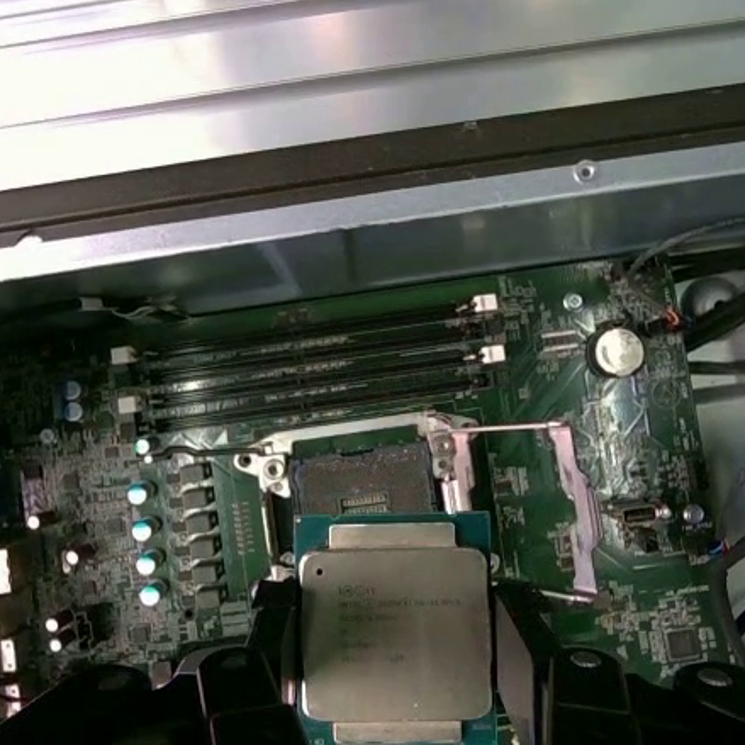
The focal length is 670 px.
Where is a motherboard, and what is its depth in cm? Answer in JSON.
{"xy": [158, 455], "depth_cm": 28.2}
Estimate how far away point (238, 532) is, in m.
0.28
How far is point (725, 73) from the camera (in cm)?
30.5
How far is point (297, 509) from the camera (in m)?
0.28
